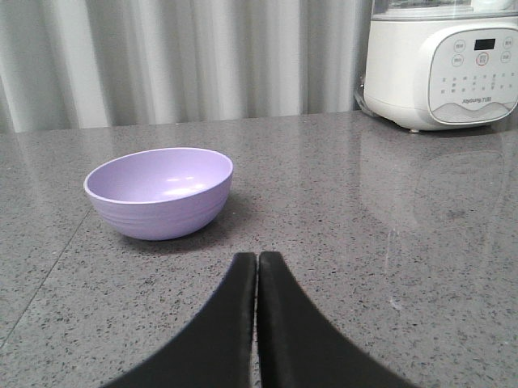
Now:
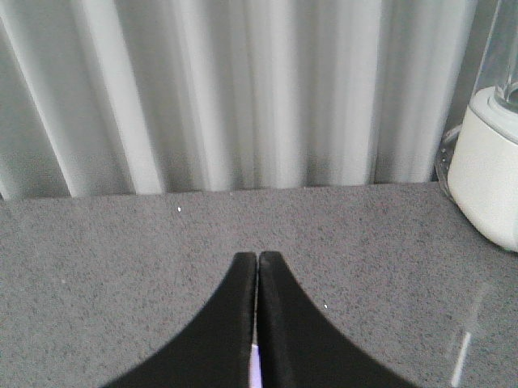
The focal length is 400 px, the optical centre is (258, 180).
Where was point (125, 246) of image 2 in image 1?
[71, 151]
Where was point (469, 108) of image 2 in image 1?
[372, 20]
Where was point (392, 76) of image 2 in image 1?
[313, 13]
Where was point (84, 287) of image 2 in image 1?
[29, 171]
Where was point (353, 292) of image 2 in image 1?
[286, 157]
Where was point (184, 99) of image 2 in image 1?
[132, 30]
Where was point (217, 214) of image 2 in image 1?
[163, 133]
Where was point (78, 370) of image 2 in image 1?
[20, 208]
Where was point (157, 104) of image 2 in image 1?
[106, 35]
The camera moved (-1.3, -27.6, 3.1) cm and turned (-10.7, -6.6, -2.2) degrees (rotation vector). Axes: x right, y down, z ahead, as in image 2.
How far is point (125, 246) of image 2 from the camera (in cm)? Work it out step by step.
Match in image 1: (71, 151)
Lens distortion: small
With the camera's turn undone = (71, 151) rotated by (10.7, 6.6, 2.2) degrees = (122, 71)
Parallax in y = 71 - 246 = -175 px
Pixels from centre = 71 - 180 = -109 px
Depth = (focal length * move down - pixels from centre * move ahead) / parallax = (400 * (-27.6) - (-109) * 3.1) / (-175) = (-11040 - (-337.9)) / (-175) = -10702.1 / (-175) = 61.2 cm
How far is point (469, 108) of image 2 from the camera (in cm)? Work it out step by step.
Match in image 1: (372, 20)
Lens distortion: small
With the camera's turn undone = (372, 20) rotated by (10.7, 6.6, 2.2) degrees = (447, -78)
Parallax in y = -78 - 108 = -186 px
Pixels from centre = -78 - 180 = -258 px
Depth = (focal length * move down - pixels from centre * move ahead) / parallax = (400 * (-27.6) - (-258) * 3.1) / (-186) = (-11040 - (-799.8)) / (-186) = -10240.2 / (-186) = 55.1 cm
